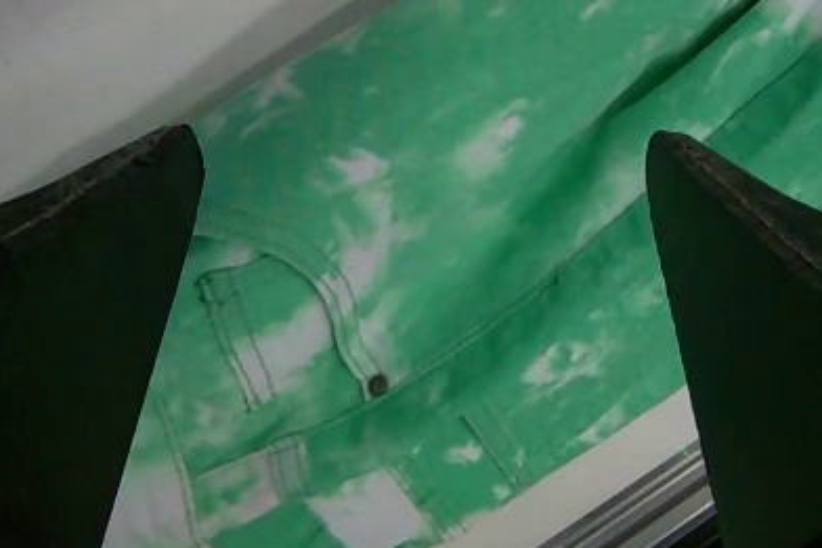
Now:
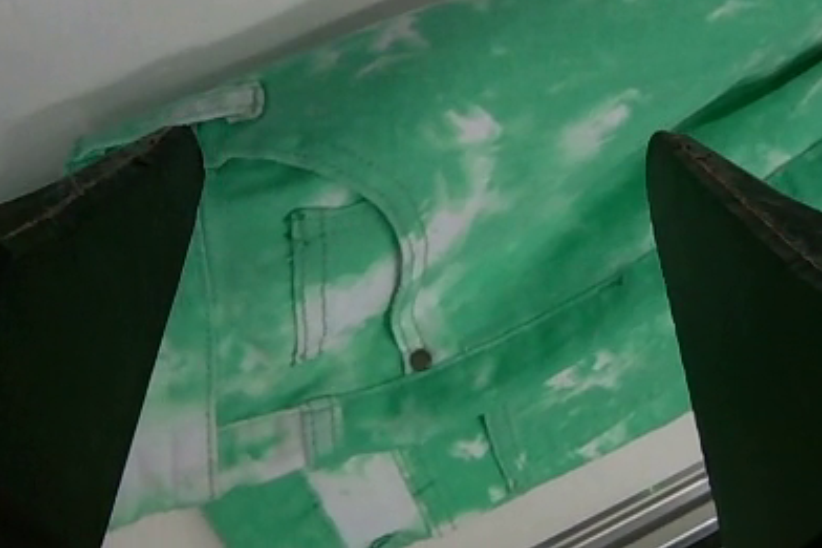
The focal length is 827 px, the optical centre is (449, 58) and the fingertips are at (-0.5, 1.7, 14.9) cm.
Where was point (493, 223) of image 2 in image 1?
[412, 249]
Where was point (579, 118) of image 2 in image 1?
[469, 138]
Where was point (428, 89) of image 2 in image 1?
[307, 140]
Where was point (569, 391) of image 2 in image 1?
[552, 385]
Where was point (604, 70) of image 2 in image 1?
[483, 87]
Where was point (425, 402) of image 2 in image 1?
[384, 427]
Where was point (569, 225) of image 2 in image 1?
[505, 231]
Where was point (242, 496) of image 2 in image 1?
[237, 536]
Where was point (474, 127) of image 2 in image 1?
[360, 167]
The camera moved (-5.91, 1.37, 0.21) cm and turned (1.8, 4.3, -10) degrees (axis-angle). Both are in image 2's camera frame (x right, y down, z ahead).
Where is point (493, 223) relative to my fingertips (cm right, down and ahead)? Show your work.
In image 1: (412, 249)
Lens distortion: small
With the camera's turn undone = (412, 249) rotated by (-1.8, -4.3, 10) degrees = (314, 263)
Shift in x = 314 - 493 = -179 px
Pixels from centre = 314 - 449 = -135 px
Depth = (focal length · move right - pixels from centre · move ahead) / shift = (827 · (-5.91) - (-135) · 0.21) / (-179) = (-4887.57 - (-28.35)) / (-179) = -4859.22 / (-179) = 27.1 cm
Right of the camera = (x - centre x) · depth / focal length = (493 - 449) · 27.1 / 827 = 1.4 cm
Down from the camera = (y - centre y) · depth / focal length = (223 - 58) · 27.1 / 827 = 5.4 cm
From the fingertips = (right, down, depth) - fingertips = (1.4, 5.4, 27.1) - (-0.5, 1.7, 14.9) = (1.9, 3.7, 12.2) cm
If I closed now, would that point be between the fingertips? no
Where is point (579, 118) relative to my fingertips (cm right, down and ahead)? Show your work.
In image 1: (469, 138)
Lens distortion: small
With the camera's turn undone = (469, 138) rotated by (-1.8, -4.3, 10) degrees = (391, 161)
Shift in x = 391 - 579 = -188 px
Pixels from centre = 391 - 449 = -58 px
Depth = (focal length · move right - pixels from centre · move ahead) / shift = (827 · (-5.91) - (-58) · 0.21) / (-188) = (-4887.57 - (-12.18)) / (-188) = -4875.39 / (-188) = 25.9 cm
Right of the camera = (x - centre x) · depth / focal length = (579 - 449) · 25.9 / 827 = 4.1 cm
Down from the camera = (y - centre y) · depth / focal length = (118 - 58) · 25.9 / 827 = 1.9 cm
From the fingertips = (right, down, depth) - fingertips = (4.1, 1.9, 25.9) - (-0.5, 1.7, 14.9) = (4.6, 0.2, 11.0) cm
If I closed now, would that point be between the fingertips? no
